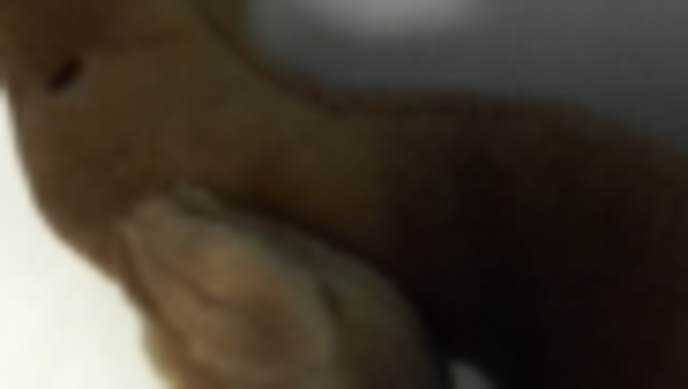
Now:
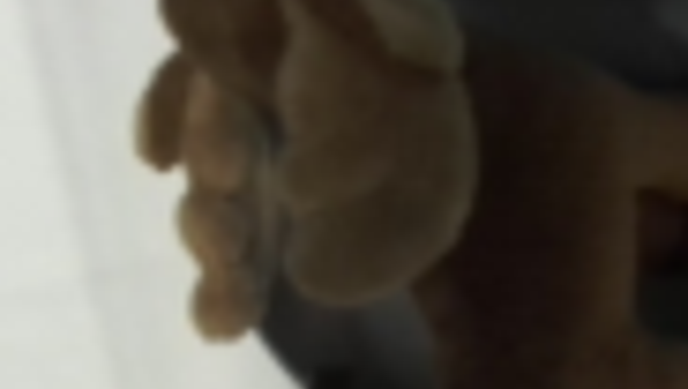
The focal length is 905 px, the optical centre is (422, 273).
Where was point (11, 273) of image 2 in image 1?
out of view
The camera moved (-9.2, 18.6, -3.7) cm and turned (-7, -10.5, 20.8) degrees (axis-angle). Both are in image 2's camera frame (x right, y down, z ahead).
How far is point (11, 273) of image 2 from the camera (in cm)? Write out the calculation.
In image 1: out of view, so can't triangulate
Estimated depth: about 30.8 cm
